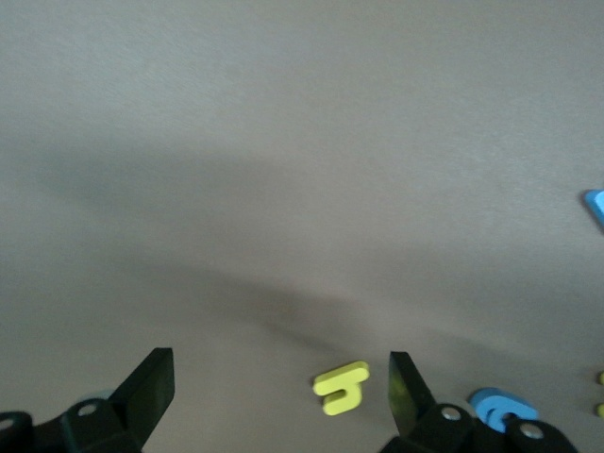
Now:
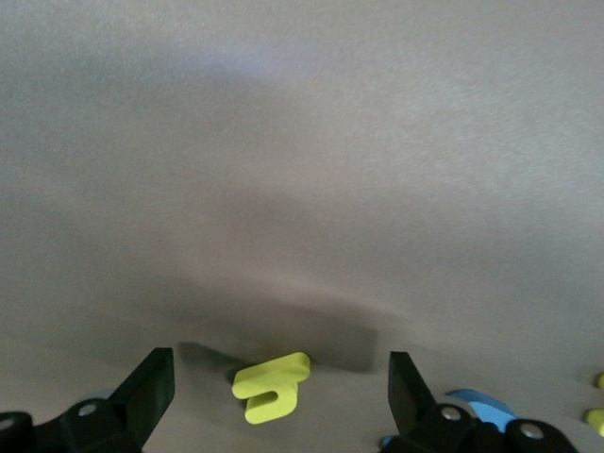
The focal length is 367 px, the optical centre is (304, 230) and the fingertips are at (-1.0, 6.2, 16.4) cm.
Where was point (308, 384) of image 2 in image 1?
[368, 383]
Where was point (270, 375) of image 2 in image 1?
[340, 377]
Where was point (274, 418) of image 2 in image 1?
[345, 410]
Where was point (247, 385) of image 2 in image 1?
[324, 385]
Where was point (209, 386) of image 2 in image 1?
[296, 387]
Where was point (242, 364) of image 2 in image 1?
[319, 370]
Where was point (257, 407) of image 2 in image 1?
[332, 402]
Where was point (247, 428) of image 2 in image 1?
[325, 419]
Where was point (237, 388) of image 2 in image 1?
[316, 387]
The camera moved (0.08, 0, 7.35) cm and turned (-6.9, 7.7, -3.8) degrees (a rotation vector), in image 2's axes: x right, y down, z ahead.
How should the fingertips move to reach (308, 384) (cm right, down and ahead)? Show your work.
In image 1: (368, 383)
Lens distortion: small
With the camera's turn undone = (368, 383) rotated by (6.9, -7.7, 3.8) degrees = (308, 334)
Parallax in y = 334 - 384 = -50 px
Pixels from centre = 334 - 230 = 104 px
Depth = (focal length · move down - pixels from centre · move ahead) / parallax = (367 · 0 - 104 · 7.35) / (-50) = (0 - 764.4) / (-50) = -764.4 / (-50) = 15.3 cm
Right of the camera = (x - centre x) · depth / focal length = (308 - 304) · 15.3 / 367 = 0.2 cm
Down from the camera = (y - centre y) · depth / focal length = (384 - 230) · 15.3 / 367 = 6.4 cm
From the fingertips = (right, down, depth) - fingertips = (0.2, 6.4, 15.3) - (-1.0, 6.2, 16.4) = (1.2, 0.2, -1.1) cm
Is that point where the fingertips would close? yes
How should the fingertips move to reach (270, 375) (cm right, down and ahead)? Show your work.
In image 1: (340, 377)
Lens distortion: small
With the camera's turn undone = (340, 377) rotated by (6.9, -7.7, 3.8) degrees = (282, 328)
Parallax in y = 328 - 375 = -47 px
Pixels from centre = 328 - 230 = 98 px
Depth = (focal length · move down - pixels from centre · move ahead) / parallax = (367 · 0 - 98 · 7.35) / (-47) = (0 - 720.3) / (-47) = -720.3 / (-47) = 15.3 cm
Right of the camera = (x - centre x) · depth / focal length = (270 - 304) · 15.3 / 367 = -1.4 cm
Down from the camera = (y - centre y) · depth / focal length = (375 - 230) · 15.3 / 367 = 6.0 cm
From the fingertips = (right, down, depth) - fingertips = (-1.4, 6.0, 15.3) - (-1.0, 6.2, 16.4) = (-0.4, -0.2, -1.1) cm
Is that point where the fingertips would close? yes
